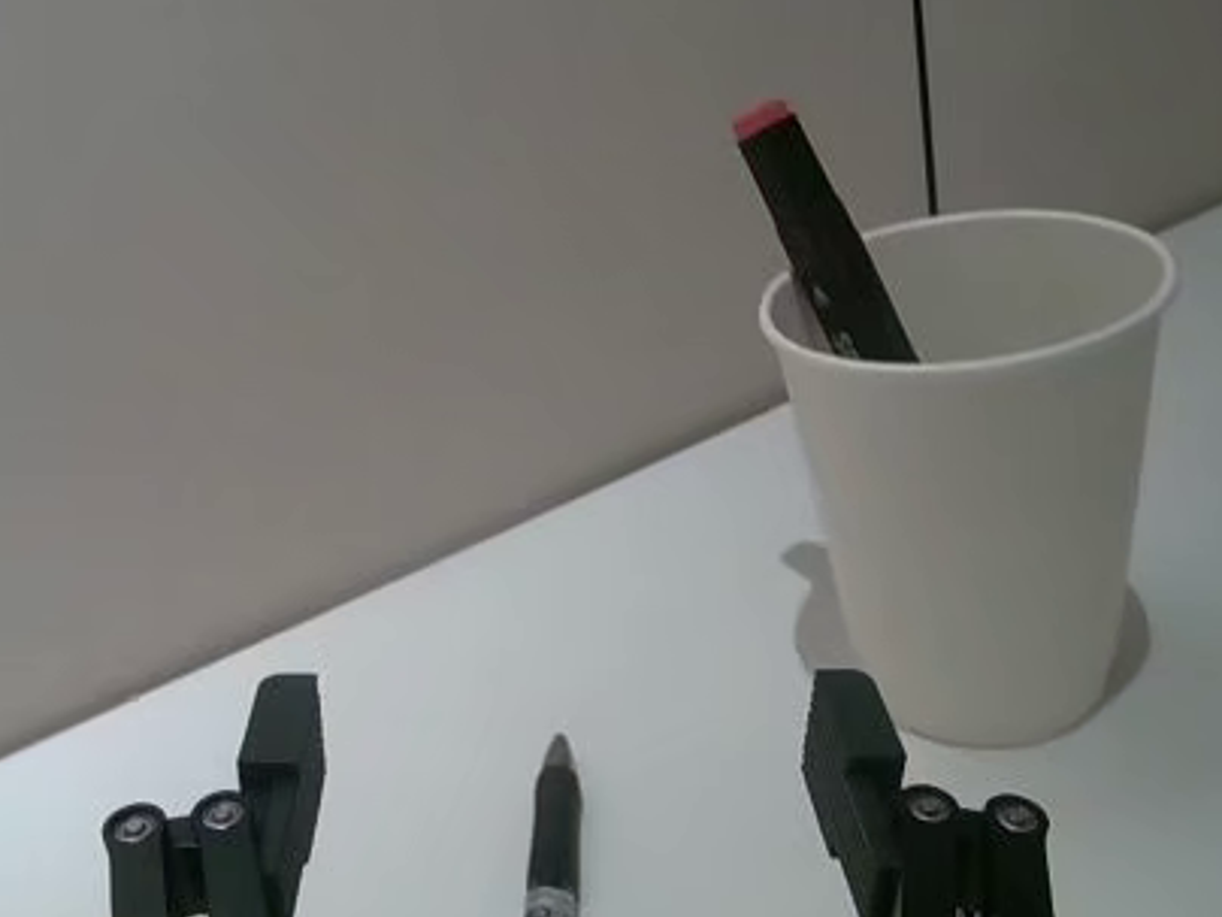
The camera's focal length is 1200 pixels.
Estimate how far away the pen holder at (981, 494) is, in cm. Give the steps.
Real span ~ 7.4 cm
Edge pixels: (800, 443), (1137, 498)
Apparent span = sqrt((1137 - 800)**2 + (498 - 443)**2) = 341 px
Depth = focal length * real span / apparent span = 1200 * 7.4 / 341 = 26.0 cm
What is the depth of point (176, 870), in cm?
14.9
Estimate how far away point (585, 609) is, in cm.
39.1
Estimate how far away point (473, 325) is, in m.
0.42
